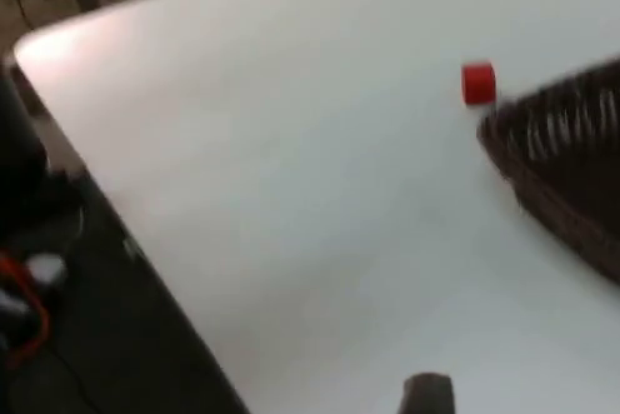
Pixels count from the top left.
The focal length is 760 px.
Horizontal move in the image needed to bring the small red cube at (479, 81) to the basket at (604, 153): right.
Vertical direction in the photo, the small red cube at (479, 81) to the basket at (604, 153): down.
